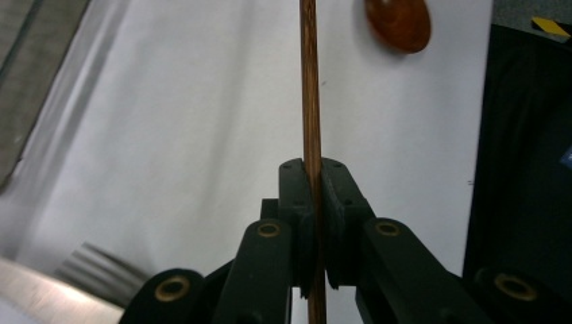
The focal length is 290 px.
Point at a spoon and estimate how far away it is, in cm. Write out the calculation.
Pixel: (398, 16)
Endpoints: (370, 27), (431, 27)
Size in the image = 431 − 370 = 61 px
Physical size ≈ 3.7 cm
Distance = focal length × physical size ÷ size in the image = 290 × 3.7 ÷ 61 = 17.6 cm
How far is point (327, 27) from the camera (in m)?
0.195
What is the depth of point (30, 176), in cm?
16.7
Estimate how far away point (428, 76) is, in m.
0.190
